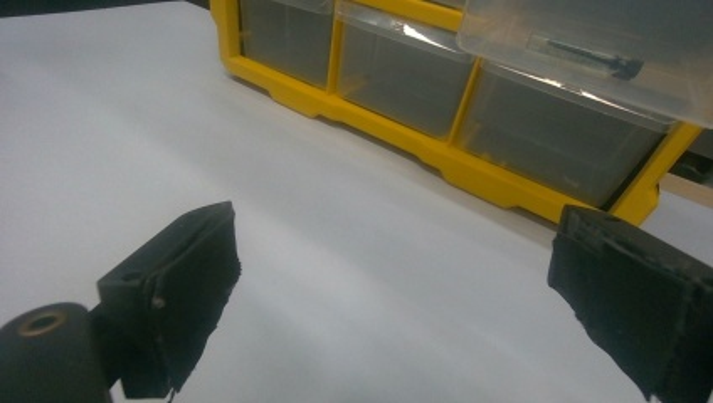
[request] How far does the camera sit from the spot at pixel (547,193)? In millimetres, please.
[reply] 262 millimetres
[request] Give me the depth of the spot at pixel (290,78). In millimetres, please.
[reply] 352 millimetres
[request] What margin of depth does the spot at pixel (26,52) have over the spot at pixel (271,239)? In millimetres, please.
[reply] 147 millimetres
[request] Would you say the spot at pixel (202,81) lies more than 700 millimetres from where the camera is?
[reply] no
